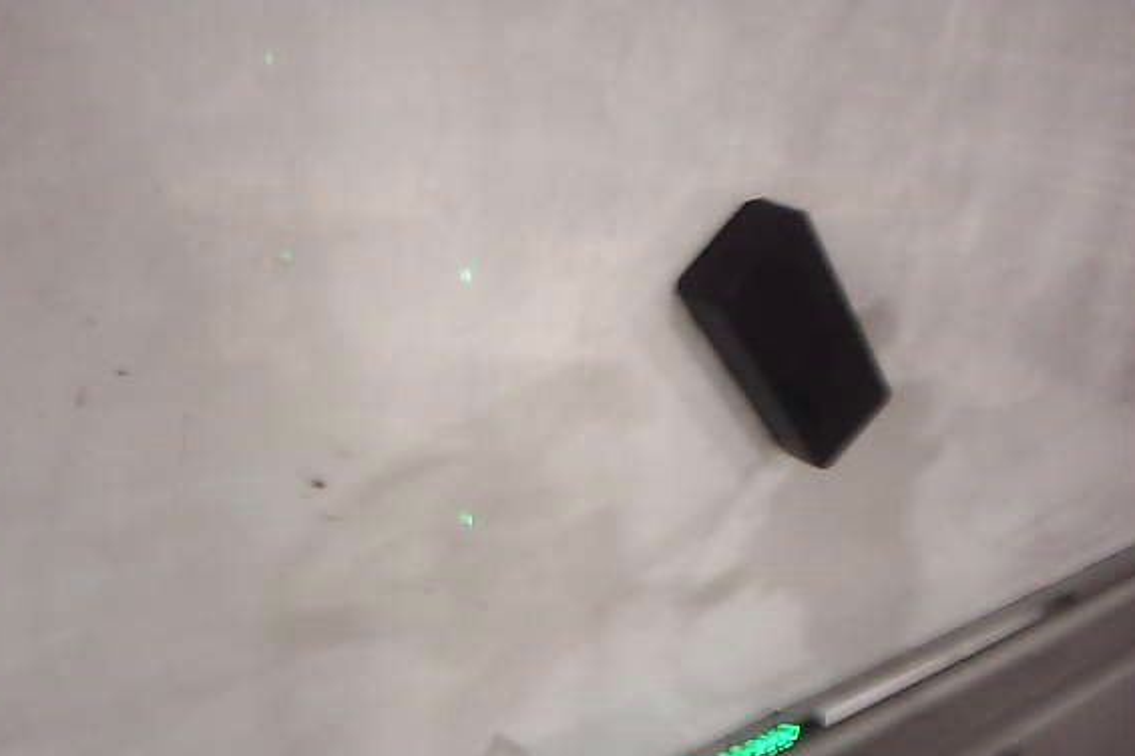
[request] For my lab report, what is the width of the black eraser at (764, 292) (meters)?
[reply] The physical width of the black eraser at (764, 292) comes out to 0.057 meters.
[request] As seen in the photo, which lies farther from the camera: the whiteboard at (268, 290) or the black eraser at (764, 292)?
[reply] Checking the whiteboard at (268, 290) against the black eraser at (764, 292), the farther from the camera turns out to be the black eraser.
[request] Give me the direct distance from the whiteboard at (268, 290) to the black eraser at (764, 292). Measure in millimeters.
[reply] The 3D distance between the whiteboard at (268, 290) and the black eraser at (764, 292) comes to 192 millimeters.
